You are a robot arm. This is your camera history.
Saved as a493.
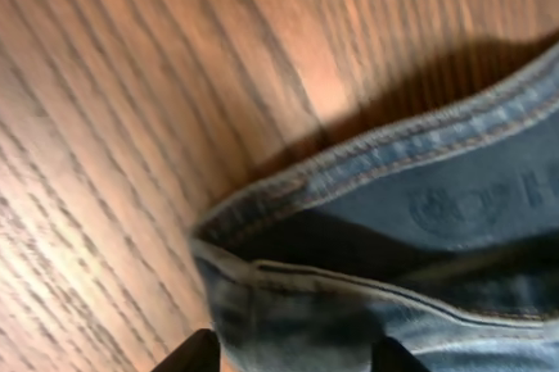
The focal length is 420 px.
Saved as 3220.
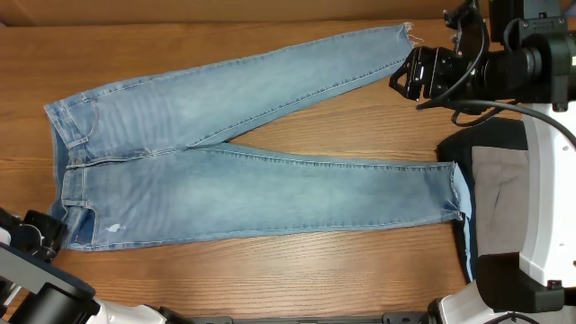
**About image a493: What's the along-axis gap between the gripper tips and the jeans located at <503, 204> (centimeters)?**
2.5

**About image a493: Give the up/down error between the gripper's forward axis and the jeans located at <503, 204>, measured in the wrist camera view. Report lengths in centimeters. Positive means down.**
-2.6

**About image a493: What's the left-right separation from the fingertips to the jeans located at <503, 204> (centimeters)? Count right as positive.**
5.3

